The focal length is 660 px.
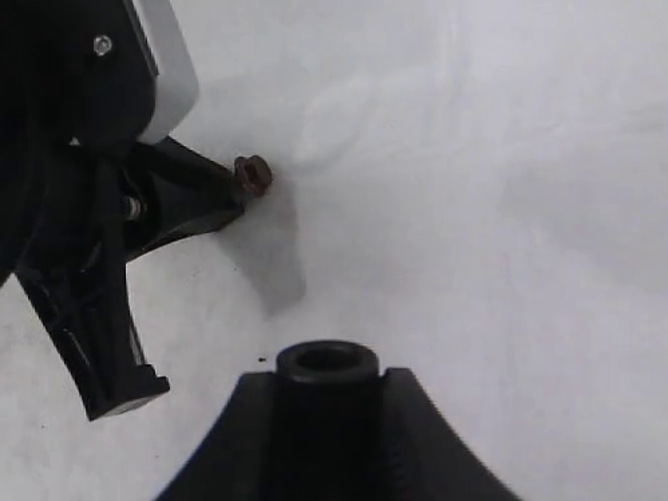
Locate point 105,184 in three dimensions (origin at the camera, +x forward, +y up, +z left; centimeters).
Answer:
(18.5, 1.9, 6.5)

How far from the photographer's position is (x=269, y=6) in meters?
0.303

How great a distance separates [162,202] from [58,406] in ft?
0.452

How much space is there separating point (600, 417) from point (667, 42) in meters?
0.142

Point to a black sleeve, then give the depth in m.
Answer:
(327,453), 0.102 m

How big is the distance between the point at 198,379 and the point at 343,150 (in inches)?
4.72

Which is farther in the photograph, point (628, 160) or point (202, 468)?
point (628, 160)

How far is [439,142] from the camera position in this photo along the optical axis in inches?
10.69

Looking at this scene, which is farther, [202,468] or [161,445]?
[161,445]

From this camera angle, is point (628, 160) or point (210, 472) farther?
point (628, 160)

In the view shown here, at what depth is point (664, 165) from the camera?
9.62 inches

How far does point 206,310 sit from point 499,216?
0.441ft

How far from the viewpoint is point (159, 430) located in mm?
297

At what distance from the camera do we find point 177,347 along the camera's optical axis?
0.299 meters

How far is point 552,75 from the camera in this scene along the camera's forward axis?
260mm

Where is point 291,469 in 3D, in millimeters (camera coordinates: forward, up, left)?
(104, -34, 7)

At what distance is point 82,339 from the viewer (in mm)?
194

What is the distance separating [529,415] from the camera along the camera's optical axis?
0.250 m
